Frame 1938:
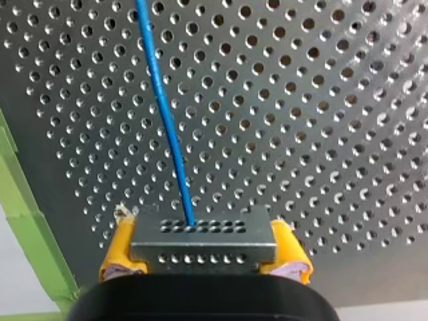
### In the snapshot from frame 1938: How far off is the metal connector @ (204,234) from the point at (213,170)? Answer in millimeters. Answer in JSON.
{"estimate_mm": 232}

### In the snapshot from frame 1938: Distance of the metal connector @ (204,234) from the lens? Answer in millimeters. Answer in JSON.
{"estimate_mm": 113}

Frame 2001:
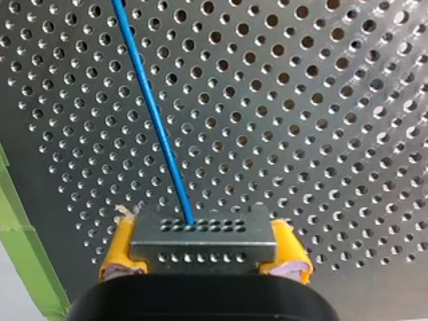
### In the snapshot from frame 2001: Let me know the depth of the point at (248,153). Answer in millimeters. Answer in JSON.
{"estimate_mm": 320}

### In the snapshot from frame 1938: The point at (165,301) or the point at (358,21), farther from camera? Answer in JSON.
{"estimate": "point at (358,21)"}

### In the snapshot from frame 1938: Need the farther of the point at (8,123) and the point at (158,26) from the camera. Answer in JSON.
{"estimate": "point at (8,123)"}

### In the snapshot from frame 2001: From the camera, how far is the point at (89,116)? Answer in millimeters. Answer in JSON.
{"estimate_mm": 326}

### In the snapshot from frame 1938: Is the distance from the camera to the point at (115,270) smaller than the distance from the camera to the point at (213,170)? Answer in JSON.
{"estimate": true}

